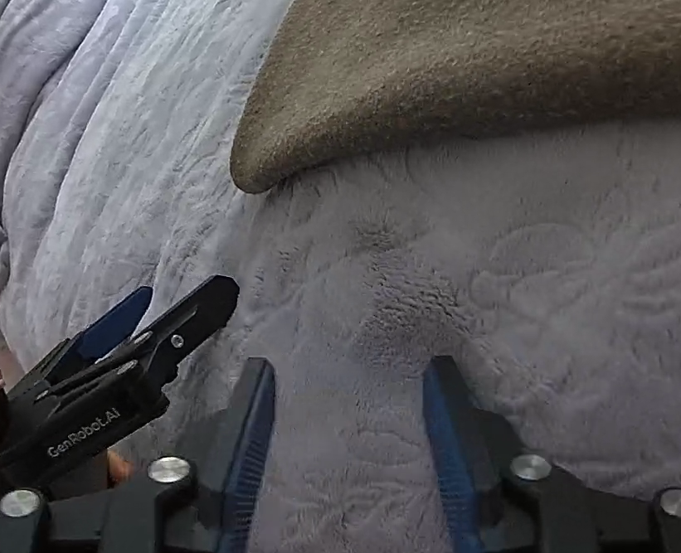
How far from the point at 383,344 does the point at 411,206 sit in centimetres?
3.3

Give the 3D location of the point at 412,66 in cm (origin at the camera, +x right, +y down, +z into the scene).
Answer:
(1.9, -5.5, 12.5)

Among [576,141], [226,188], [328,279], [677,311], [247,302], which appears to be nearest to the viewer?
[677,311]

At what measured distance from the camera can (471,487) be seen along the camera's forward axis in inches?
2.91

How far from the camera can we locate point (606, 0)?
8.9 centimetres

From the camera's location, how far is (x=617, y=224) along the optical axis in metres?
0.08

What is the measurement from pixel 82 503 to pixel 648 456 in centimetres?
9.4

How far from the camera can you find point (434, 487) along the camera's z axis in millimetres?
99

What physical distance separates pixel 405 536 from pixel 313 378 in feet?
0.17

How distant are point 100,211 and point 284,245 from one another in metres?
0.32

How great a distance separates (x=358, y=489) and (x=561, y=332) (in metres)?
0.06

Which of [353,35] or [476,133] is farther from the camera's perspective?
[353,35]

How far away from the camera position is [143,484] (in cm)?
7.6

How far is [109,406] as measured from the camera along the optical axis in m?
0.17

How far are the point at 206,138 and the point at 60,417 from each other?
0.511ft

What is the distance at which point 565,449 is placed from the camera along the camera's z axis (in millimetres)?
79

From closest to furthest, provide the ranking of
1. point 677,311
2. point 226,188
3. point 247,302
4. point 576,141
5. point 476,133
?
point 677,311
point 576,141
point 476,133
point 247,302
point 226,188

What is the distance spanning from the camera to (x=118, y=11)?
2.551ft

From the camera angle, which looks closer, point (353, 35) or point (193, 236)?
point (353, 35)

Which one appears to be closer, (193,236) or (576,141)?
(576,141)

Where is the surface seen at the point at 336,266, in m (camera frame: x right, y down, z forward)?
(-0.001, -0.003, 0.140)

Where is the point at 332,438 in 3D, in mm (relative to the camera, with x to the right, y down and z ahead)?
(-2, 41, 125)

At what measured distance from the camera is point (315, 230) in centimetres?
15.1
